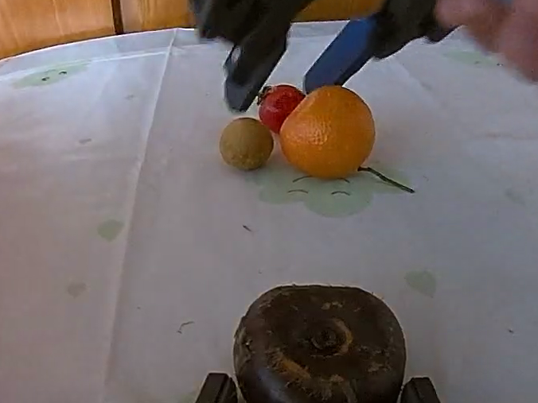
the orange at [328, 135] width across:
4.0 centimetres
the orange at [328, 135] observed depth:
19.1 centimetres
